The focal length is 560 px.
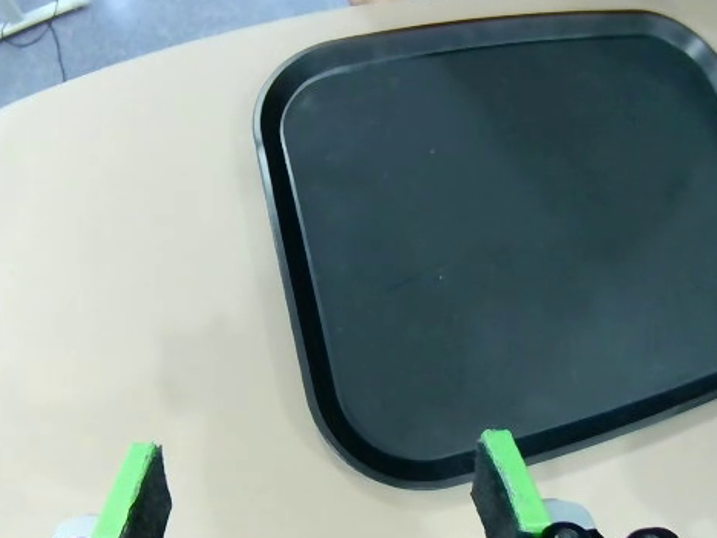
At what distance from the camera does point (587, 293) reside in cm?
29.2

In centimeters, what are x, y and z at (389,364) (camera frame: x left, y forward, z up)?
(-1.6, 28.1, -4.8)

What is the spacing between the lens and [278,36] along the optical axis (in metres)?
0.351

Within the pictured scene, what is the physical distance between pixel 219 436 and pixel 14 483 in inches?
5.27

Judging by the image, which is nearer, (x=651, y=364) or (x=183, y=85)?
(x=651, y=364)

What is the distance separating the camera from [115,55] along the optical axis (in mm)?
1398

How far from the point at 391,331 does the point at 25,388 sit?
0.216 m

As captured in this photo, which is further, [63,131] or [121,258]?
[63,131]

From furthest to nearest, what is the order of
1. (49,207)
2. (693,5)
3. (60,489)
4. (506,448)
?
(693,5) → (49,207) → (60,489) → (506,448)

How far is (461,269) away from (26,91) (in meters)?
1.588

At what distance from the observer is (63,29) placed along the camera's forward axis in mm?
1448

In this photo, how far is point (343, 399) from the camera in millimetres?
275

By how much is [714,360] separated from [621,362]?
6.7 cm

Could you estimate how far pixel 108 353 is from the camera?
0.287 metres

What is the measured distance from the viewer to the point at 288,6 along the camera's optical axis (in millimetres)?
1426

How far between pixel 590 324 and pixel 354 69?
208 mm

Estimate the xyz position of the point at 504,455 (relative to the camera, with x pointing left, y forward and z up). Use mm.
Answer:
(-34, 118, -42)

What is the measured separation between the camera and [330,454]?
272 millimetres

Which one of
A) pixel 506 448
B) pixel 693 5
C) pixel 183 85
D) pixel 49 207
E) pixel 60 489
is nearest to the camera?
pixel 506 448

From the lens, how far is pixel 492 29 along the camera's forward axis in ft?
1.118

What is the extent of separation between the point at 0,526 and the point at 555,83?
44.3 cm

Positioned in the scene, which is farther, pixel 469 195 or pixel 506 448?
pixel 469 195

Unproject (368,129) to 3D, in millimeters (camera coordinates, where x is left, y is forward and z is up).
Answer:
(-6, 323, 83)
